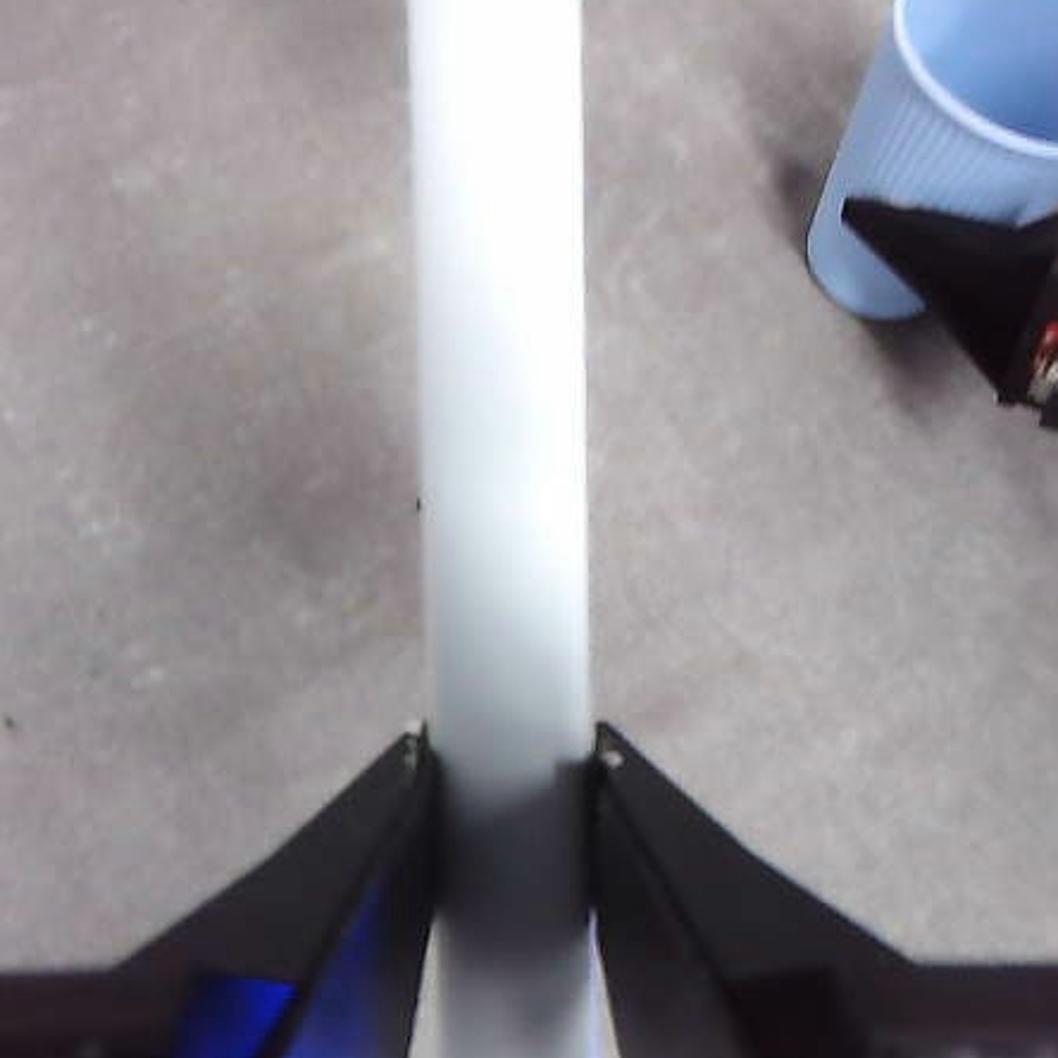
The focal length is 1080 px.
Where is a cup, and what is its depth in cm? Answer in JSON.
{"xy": [1013, 77], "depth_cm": 36.8}
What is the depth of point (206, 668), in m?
0.352
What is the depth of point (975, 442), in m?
0.406
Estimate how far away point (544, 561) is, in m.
0.116
